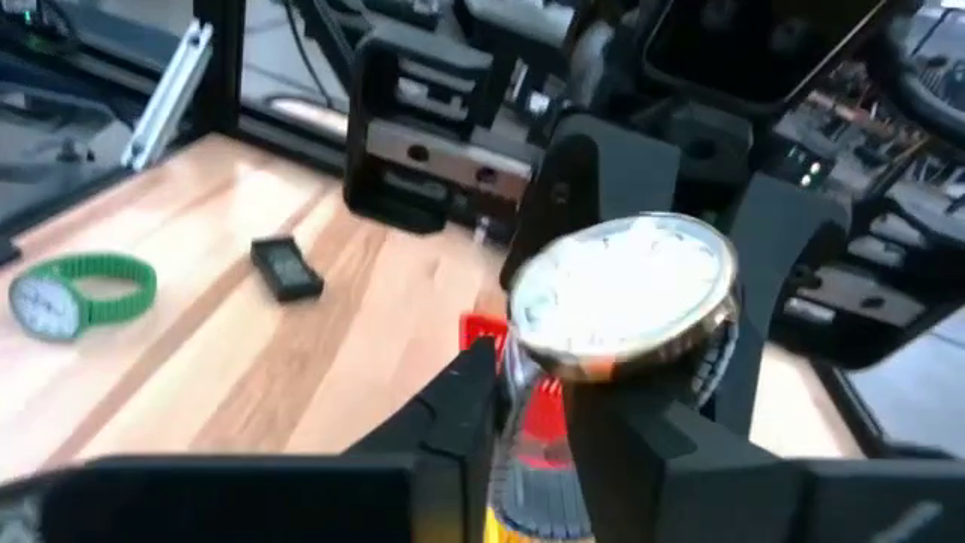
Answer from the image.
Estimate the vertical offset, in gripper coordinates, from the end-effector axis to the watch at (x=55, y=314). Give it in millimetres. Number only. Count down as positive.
65
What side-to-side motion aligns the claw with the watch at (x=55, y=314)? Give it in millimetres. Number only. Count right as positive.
-258
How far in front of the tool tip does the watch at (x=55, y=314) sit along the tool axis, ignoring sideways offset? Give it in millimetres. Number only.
158
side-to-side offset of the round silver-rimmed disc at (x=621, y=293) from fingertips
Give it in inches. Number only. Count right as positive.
0.5
